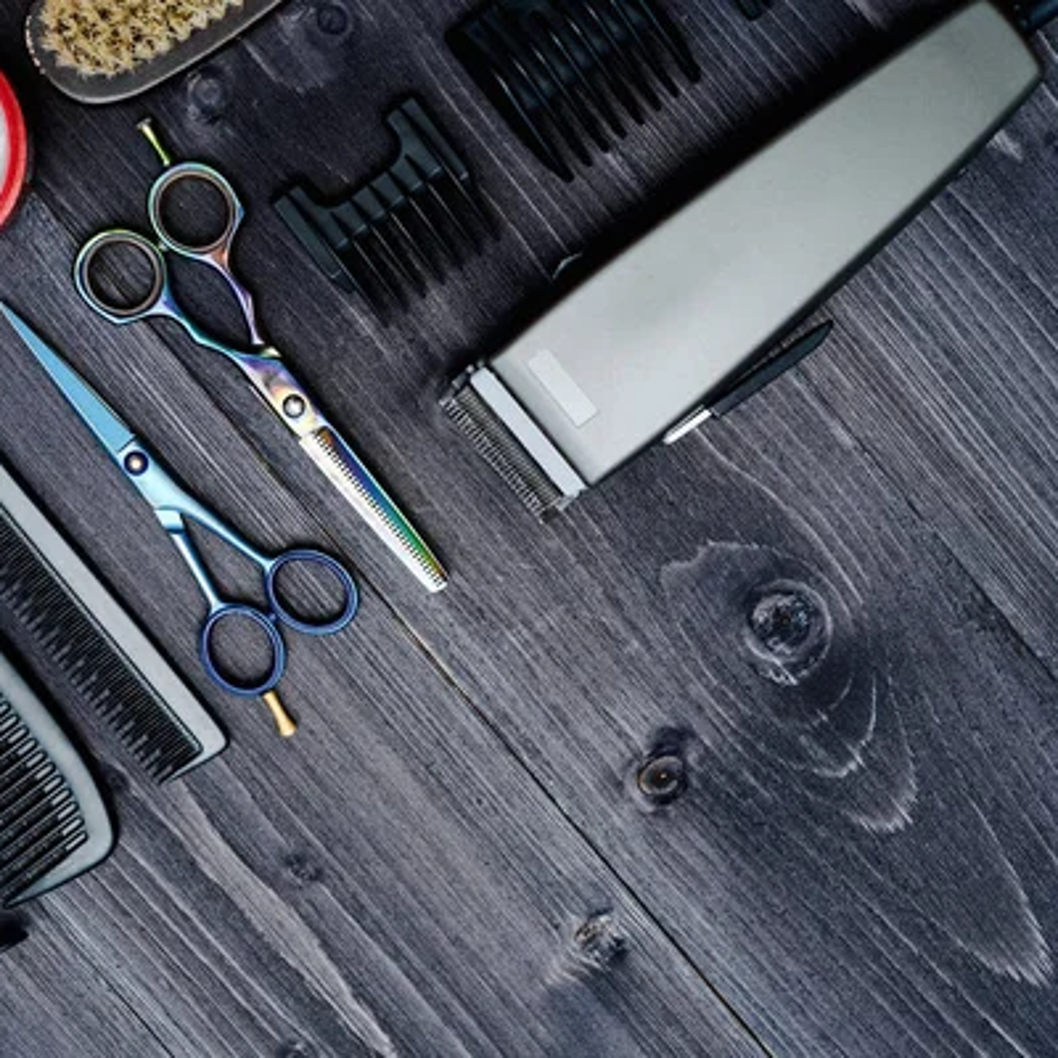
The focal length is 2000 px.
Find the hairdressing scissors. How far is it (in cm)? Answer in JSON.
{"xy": [255, 355], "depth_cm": 60.9}
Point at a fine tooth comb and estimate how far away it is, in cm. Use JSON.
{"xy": [56, 591], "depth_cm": 61.9}
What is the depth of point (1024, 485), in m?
0.62
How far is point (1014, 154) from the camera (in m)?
0.61
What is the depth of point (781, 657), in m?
0.63
